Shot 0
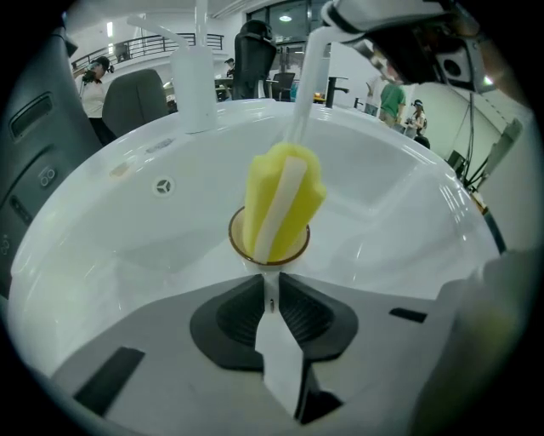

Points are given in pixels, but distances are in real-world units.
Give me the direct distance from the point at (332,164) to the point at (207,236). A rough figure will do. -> 0.28 metres.
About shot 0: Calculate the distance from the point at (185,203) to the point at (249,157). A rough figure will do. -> 0.13 metres.
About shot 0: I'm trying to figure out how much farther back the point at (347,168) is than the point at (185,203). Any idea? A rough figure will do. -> 0.08 metres.
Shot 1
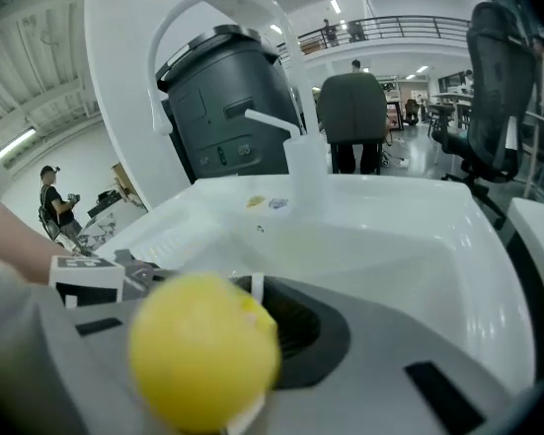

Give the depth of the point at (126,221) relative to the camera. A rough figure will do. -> 0.66 metres.
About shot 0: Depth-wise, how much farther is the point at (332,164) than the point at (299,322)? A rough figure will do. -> 0.17 metres.
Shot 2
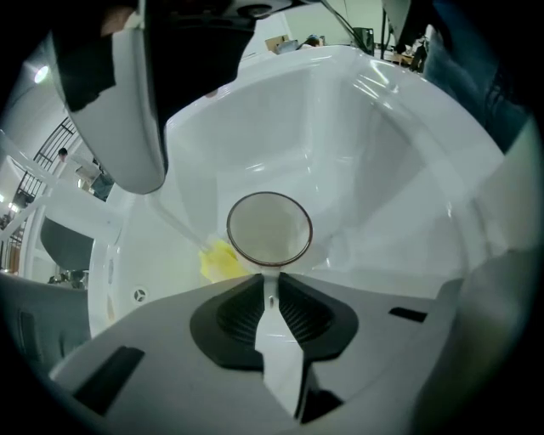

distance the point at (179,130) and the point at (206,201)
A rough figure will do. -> 0.15 metres.
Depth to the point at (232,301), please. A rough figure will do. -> 0.07 metres.
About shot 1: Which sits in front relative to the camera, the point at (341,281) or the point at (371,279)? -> The point at (371,279).
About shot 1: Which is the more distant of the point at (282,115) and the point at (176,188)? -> The point at (176,188).
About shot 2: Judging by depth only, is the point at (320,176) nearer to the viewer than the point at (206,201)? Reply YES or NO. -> YES.
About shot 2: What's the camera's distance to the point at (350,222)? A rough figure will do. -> 0.18 metres.
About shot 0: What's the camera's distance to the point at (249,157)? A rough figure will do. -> 0.21 metres.
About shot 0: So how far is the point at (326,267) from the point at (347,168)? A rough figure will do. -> 0.20 metres.
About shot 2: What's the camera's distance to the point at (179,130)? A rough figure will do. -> 0.19 metres.
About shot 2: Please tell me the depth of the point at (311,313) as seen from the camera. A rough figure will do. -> 0.07 metres.
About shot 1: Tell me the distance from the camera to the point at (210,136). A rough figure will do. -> 0.55 metres.
